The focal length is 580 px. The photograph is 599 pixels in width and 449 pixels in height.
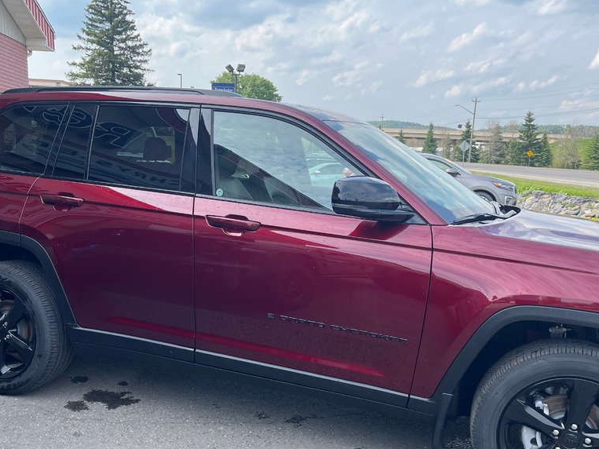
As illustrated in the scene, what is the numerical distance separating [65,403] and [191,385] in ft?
2.64

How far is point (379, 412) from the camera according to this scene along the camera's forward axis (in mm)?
2838

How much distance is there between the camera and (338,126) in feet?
10.3

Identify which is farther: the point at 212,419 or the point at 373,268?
the point at 212,419

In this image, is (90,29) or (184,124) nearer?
(184,124)

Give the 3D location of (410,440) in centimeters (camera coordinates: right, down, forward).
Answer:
(63, 123, 328)

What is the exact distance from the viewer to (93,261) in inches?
128

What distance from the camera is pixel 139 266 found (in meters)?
3.15

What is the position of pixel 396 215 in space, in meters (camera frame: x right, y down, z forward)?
(0.45, -0.04, 2.72)

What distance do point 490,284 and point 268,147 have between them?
1315 millimetres

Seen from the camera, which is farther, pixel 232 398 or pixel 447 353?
pixel 232 398

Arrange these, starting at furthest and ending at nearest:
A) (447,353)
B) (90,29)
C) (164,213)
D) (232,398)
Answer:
(90,29) > (232,398) > (164,213) > (447,353)

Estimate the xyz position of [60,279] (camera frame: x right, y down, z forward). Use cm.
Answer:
(-141, 33, 334)

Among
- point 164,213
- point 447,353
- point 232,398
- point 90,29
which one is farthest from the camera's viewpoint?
point 90,29

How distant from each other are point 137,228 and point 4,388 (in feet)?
4.57

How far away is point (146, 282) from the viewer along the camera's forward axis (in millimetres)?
3161

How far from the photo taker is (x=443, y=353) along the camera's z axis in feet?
8.67

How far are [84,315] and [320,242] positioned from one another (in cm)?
155

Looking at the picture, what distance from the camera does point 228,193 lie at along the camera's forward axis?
3068 millimetres

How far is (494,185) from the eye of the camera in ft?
44.7

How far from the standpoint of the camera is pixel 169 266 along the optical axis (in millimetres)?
3083

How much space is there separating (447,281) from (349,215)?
0.55 metres

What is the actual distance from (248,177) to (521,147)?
80402 mm
